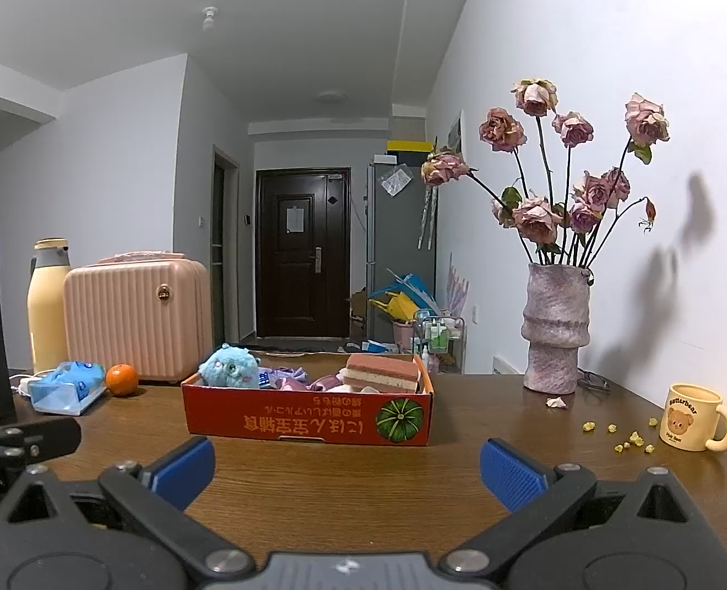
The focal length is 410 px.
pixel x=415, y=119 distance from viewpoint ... 3824 mm
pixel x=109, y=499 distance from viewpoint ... 66 mm
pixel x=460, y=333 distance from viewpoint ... 2255 mm
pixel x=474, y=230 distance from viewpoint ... 2136 mm
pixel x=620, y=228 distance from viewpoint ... 785 mm
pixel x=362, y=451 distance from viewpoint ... 477 mm
